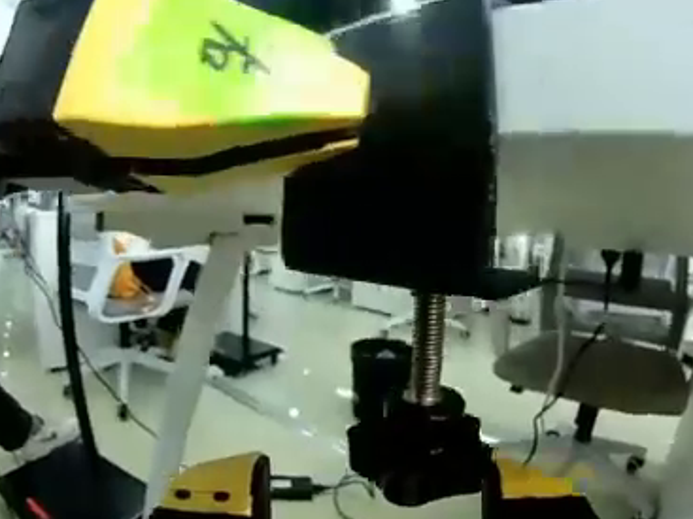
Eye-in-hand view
**Question:** The spot at pixel 248,357 and the spot at pixel 444,374: distance (meters)?
**Answer:** 1.0

**Question:** Compare the depth of the spot at pixel 310,365 and the spot at pixel 391,514. Which is farther?
**Answer:** spot at pixel 310,365

**Question:** What's the camera depth reading for the spot at pixel 444,374 (meters)?
**Answer:** 1.9

**Question:** Say how far the spot at pixel 465,374 is from the spot at pixel 310,365. Answer in meters.
**Answer:** 0.8

**Question:** Is the spot at pixel 48,399 nearer the camera than the spot at pixel 248,357 is? (Y/N)
**Answer:** Y

**Question:** Camera-to-spot at pixel 403,374 range (meters)?
**Answer:** 1.4

**Question:** Tell me the distance between the camera and the spot at pixel 465,374. Answer in meters.
**Answer:** 1.9

